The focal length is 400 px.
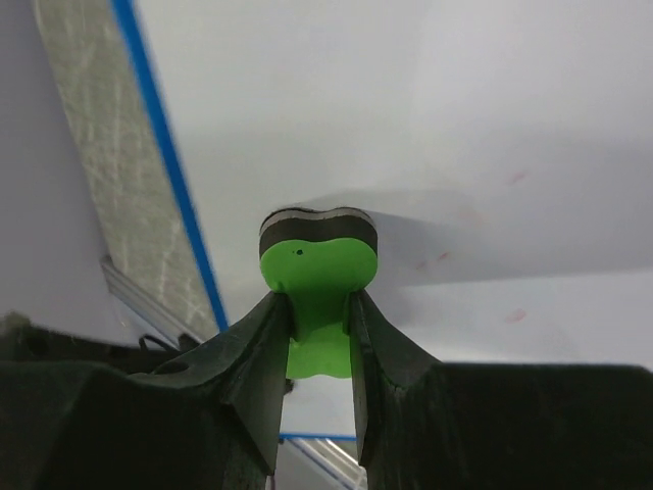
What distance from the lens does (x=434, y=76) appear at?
11.2 centimetres

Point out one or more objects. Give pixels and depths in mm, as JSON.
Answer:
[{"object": "green eraser", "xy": [319, 266], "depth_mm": 127}]

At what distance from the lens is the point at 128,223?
0.51m

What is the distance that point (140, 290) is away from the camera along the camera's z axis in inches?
23.63

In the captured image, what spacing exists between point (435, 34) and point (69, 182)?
22.66 inches

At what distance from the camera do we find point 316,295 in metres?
0.13

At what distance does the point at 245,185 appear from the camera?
0.14 meters

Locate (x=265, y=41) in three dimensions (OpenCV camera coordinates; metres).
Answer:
(-0.020, -0.060, 0.119)

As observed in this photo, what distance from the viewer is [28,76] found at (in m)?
0.45

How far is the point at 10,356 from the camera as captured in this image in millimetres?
159

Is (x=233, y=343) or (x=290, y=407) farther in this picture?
(x=290, y=407)

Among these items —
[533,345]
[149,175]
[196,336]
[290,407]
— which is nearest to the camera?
[533,345]

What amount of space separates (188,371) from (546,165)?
0.372 ft

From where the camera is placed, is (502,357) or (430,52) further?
(502,357)

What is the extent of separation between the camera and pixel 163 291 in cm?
54.7

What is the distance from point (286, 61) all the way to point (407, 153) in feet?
0.15

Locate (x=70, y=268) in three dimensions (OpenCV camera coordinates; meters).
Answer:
(-0.397, 0.039, 0.598)

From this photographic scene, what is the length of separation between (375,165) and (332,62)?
0.112 feet
